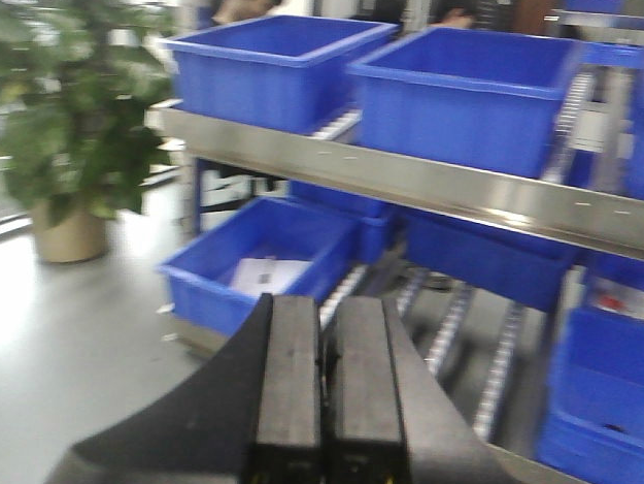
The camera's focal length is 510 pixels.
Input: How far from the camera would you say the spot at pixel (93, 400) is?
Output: 1.51 m
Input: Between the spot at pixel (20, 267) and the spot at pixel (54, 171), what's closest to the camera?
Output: the spot at pixel (54, 171)
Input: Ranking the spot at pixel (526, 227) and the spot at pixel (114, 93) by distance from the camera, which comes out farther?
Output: the spot at pixel (114, 93)
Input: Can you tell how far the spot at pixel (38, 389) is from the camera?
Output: 1.54 m
